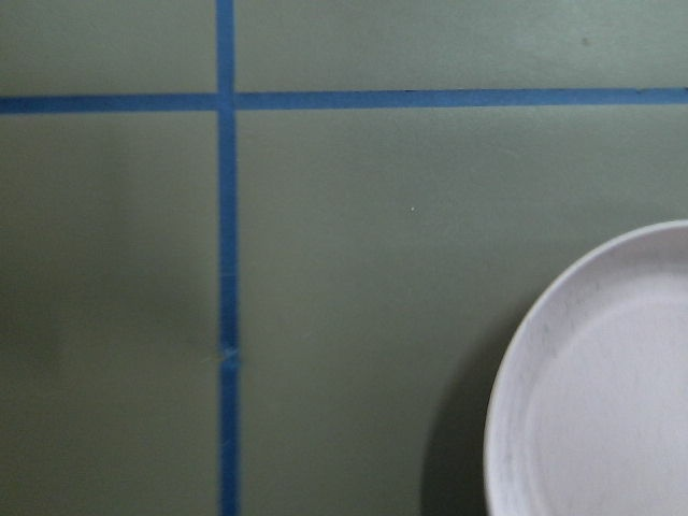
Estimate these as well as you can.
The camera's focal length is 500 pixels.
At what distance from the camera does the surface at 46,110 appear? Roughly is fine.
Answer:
0.26 metres
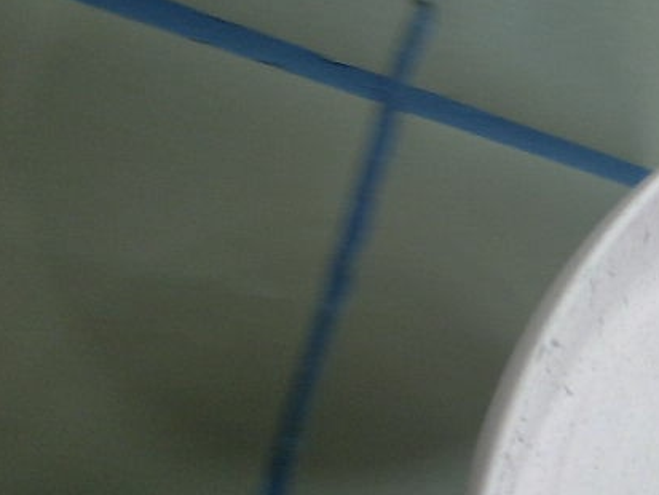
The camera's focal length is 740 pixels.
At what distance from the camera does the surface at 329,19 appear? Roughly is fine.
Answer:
0.26 metres
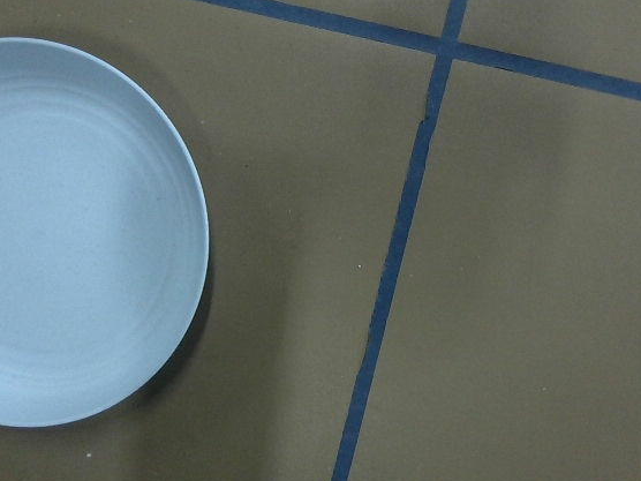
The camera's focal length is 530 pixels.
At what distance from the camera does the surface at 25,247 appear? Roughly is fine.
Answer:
0.34 metres
